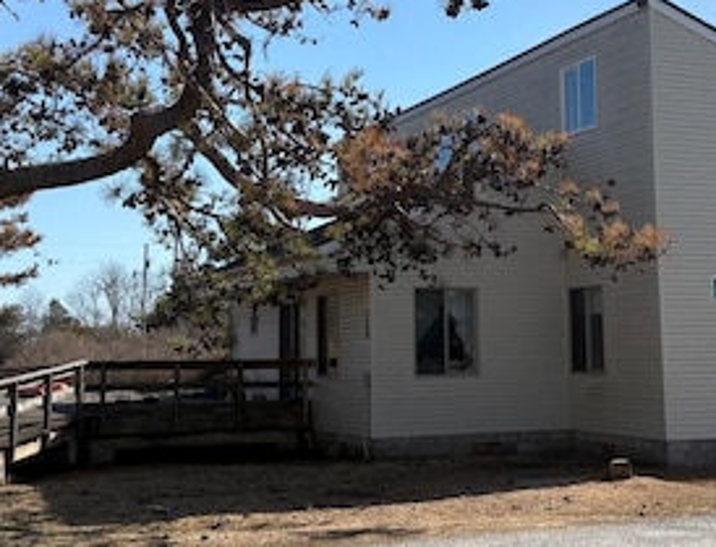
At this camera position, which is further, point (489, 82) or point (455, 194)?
point (489, 82)

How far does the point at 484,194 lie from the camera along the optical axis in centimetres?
1962

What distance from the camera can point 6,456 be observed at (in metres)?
17.6

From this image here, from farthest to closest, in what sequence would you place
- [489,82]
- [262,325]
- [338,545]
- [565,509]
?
[262,325]
[489,82]
[565,509]
[338,545]

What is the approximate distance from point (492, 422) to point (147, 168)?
7227 mm

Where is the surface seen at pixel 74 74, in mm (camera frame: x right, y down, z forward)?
(-3501, -2471, 15786)

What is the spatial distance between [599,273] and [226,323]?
5.70 metres

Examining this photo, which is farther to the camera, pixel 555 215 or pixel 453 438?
pixel 453 438

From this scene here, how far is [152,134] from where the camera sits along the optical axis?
13899 millimetres

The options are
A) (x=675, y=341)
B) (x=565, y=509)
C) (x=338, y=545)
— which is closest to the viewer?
(x=338, y=545)

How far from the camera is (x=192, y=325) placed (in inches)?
699

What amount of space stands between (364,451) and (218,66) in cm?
768

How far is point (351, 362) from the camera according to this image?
789 inches

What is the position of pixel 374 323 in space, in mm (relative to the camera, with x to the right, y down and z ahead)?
(272, 754, 19224)

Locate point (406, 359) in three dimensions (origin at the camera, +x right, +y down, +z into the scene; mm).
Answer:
(757, 1324, 19366)

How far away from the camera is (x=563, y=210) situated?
51.8 feet

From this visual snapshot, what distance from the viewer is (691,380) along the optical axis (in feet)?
59.1

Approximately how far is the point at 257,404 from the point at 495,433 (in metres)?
4.07

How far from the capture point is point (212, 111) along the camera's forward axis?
45.8 ft

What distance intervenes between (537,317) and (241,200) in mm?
7108

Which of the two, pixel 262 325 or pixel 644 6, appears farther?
pixel 262 325

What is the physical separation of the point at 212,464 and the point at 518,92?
8.17 meters

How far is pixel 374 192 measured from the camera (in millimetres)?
13869
